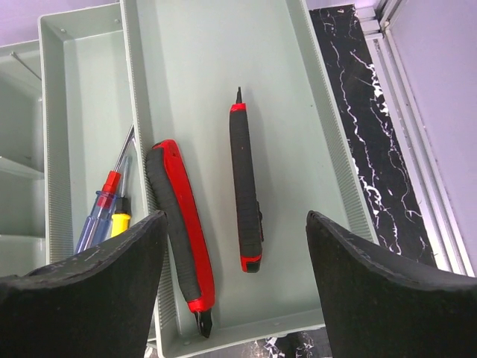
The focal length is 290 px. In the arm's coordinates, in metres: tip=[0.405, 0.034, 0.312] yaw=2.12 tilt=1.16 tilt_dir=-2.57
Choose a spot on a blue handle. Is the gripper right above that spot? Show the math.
Blue handle: at (95, 229)
Going straight down, the gripper lands at: (245, 235)
Offset right in the picture ≈ -0.163 m
Offset up in the picture ≈ 0.018 m
Picture right, in the arm's axes = (cos(yaw), sin(yaw)) = (cos(2.12), sin(2.12)) = (-0.522, 0.853)
Picture up, in the arm's axes = (-sin(yaw), cos(yaw)) = (-0.853, -0.522)
Move = offset right · picture right + offset up · picture up = -0.163 · (-0.522, 0.853) + 0.018 · (-0.853, -0.522) = (0.070, -0.148) m
Target = tip + move = (0.405, 0.034) + (0.070, -0.148) = (0.475, -0.114) m
Distance to move = √(0.070² + (-0.148)²) = 0.164 m
Lined up (within 0.02 m)? 0.164 ≥ 0.02, so no
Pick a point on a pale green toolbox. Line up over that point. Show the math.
Pale green toolbox: at (161, 65)
Going straight down, the gripper lands at: (245, 235)
Offset right in the picture ≈ -0.082 m
Offset up in the picture ≈ 0.172 m
Picture right, in the arm's axes = (cos(yaw), sin(yaw)) = (cos(2.12), sin(2.12)) = (-0.522, 0.853)
Picture up, in the arm's axes = (-sin(yaw), cos(yaw)) = (-0.853, -0.522)
Move = offset right · picture right + offset up · picture up = -0.082 · (-0.522, 0.853) + 0.172 · (-0.853, -0.522) = (-0.104, -0.160) m
Target = tip + move = (0.405, 0.034) + (-0.104, -0.160) = (0.301, -0.126) m
Distance to move = √((-0.104)² + (-0.160)²) = 0.191 m
Lined up already (within 0.02 m)? 0.191 ≥ 0.02, so no
